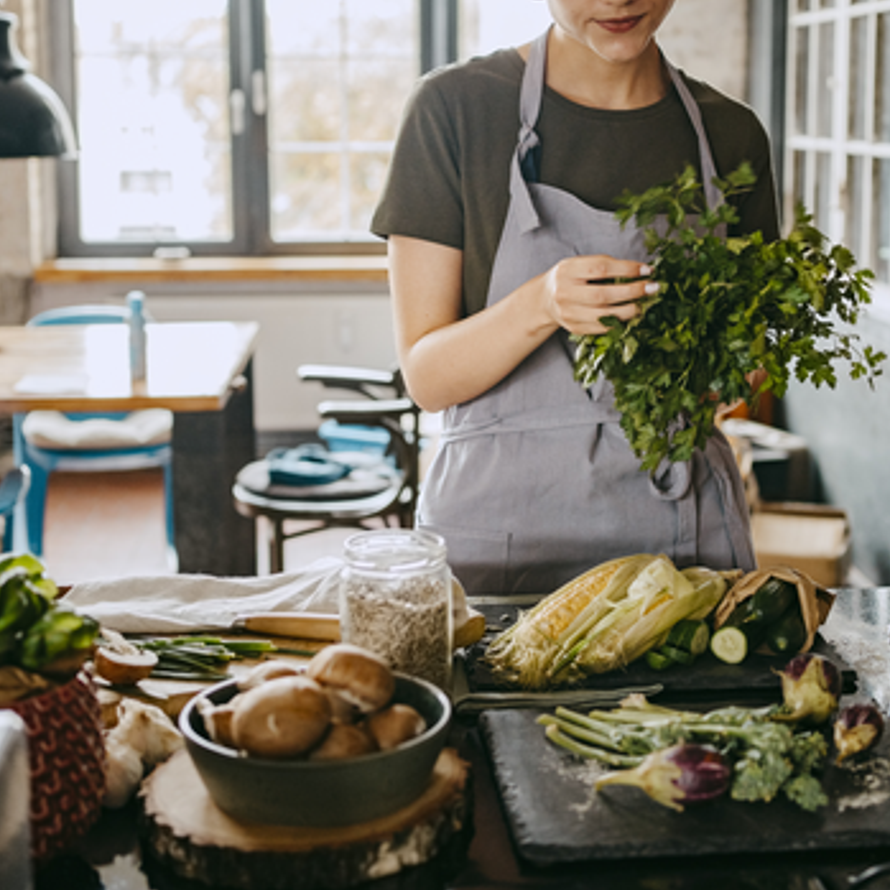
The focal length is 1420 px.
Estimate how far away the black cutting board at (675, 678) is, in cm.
140.7
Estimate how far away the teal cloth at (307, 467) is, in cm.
388.9
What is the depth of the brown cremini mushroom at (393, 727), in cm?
108.7
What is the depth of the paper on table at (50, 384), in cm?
382.2
